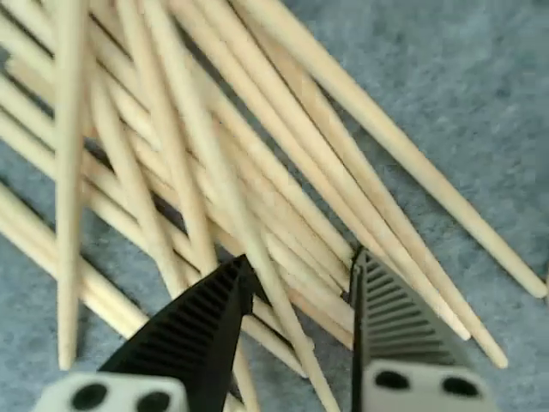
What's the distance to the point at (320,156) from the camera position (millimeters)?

The point at (320,156) sits about 100 mm away.

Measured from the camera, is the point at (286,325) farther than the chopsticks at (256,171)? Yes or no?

Yes.

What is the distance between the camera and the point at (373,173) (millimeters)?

It's roughly 104 mm from the lens.

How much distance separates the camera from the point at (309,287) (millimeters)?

Roughly 123 mm from the viewpoint.

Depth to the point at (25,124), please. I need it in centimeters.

9.6 cm.

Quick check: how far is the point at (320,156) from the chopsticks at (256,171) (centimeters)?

It's about 1.8 cm.

